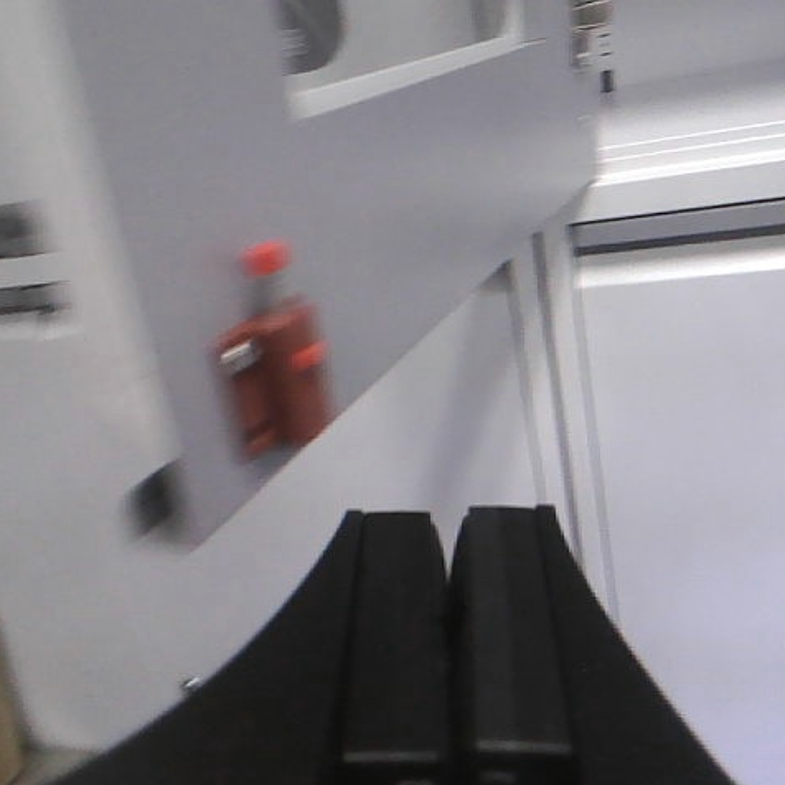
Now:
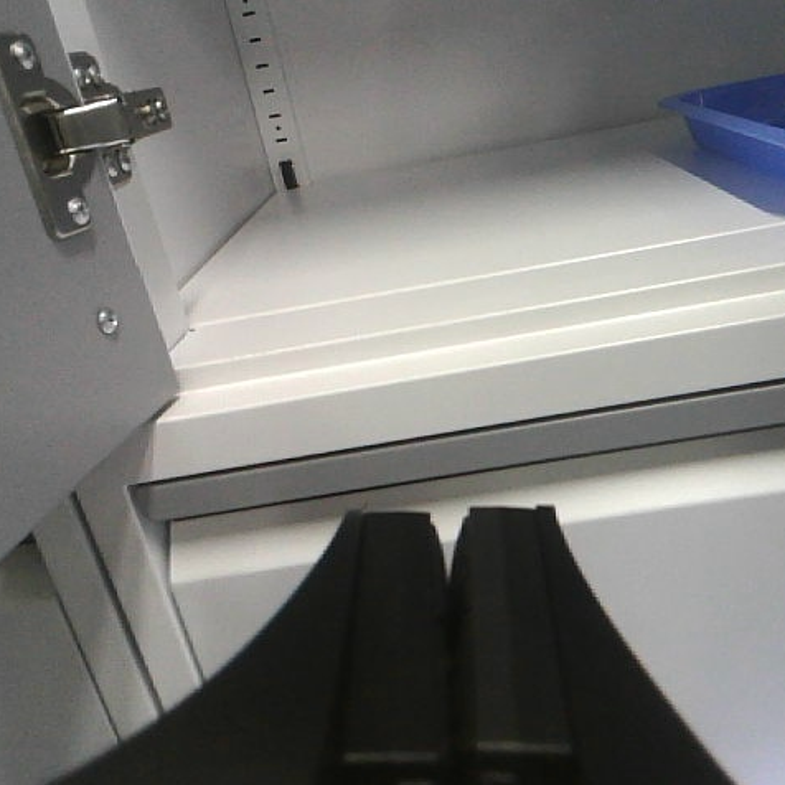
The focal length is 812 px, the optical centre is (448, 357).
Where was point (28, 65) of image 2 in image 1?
out of view
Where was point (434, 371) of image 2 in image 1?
[758, 162]
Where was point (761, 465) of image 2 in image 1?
out of view
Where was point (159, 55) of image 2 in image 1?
out of view
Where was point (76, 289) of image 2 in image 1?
[575, 99]
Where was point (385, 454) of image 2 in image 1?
[719, 213]
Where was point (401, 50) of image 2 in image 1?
out of view
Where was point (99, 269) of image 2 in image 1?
[581, 92]
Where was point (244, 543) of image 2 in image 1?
[623, 268]
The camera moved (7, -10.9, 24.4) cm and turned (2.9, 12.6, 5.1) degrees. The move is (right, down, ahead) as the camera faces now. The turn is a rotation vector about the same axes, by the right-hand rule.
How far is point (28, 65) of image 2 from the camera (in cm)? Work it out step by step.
In image 1: out of view, so can't triangulate
Depth by eye ≈ 24.3 cm
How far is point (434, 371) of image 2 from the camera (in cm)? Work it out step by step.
In image 1: (758, 162)
Lens distortion: small
Corrected for the turn = (758, 162) rotated by (-2.9, -12.6, -5.1) degrees = (549, 197)
Parallax in y = 197 - 371 = -174 px
Pixels from centre = 197 - 357 = -160 px
Depth = (focal length * move down - pixels from centre * move ahead) / parallax = (812 * (-10.9) - (-160) * 24.4) / (-174) = (-8850.8 - (-3904)) / (-174) = -4946.8 / (-174) = 28.4 cm
